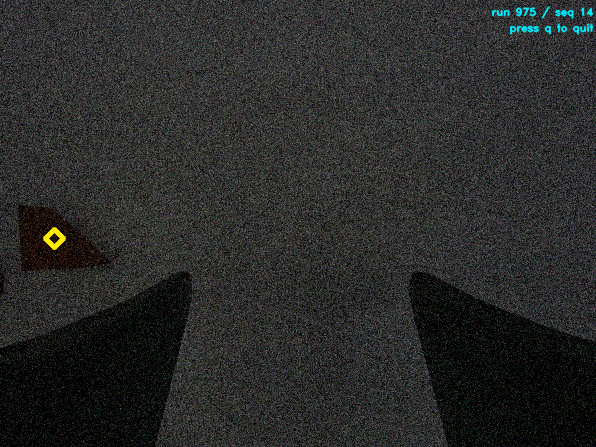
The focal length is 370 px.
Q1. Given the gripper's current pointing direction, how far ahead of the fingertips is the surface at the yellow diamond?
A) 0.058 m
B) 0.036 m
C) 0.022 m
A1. A) 0.058 m

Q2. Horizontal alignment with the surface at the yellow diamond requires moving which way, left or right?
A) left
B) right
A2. A) left

